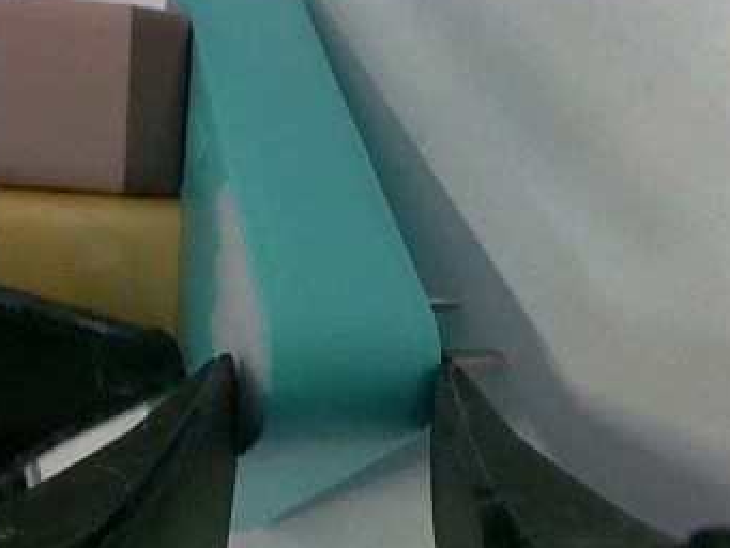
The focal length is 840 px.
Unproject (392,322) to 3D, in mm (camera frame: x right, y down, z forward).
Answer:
(4, 8, 137)

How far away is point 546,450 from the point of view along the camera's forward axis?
0.148 meters

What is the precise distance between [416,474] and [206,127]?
0.278ft

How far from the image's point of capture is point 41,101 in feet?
0.586

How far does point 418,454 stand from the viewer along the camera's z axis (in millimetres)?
180

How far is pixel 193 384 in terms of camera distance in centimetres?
12.8

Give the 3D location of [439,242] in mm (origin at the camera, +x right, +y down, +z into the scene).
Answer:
(15, -6, 172)

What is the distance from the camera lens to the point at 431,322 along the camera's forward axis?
13.9cm

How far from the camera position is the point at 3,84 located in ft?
0.579

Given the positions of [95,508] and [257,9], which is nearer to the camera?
[95,508]

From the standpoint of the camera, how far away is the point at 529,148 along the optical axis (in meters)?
0.150

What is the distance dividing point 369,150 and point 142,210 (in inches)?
2.08

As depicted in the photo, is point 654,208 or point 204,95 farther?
point 204,95

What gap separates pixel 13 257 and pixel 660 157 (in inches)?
5.28

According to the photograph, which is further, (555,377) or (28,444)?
(28,444)

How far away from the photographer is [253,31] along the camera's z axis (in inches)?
7.28

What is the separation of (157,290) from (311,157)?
5.4 centimetres
